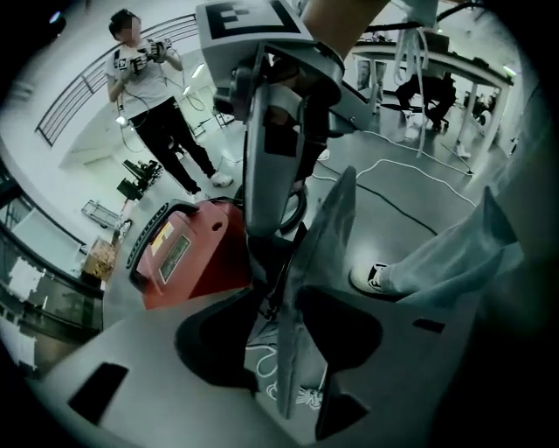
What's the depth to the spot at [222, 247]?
13.1 cm from the camera.
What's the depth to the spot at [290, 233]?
65.8 cm from the camera.
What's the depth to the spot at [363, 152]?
82.4 cm from the camera.
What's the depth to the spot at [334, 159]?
86.8 cm from the camera.
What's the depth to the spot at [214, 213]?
16.5 cm from the camera.
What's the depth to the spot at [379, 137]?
87.5 cm from the camera.
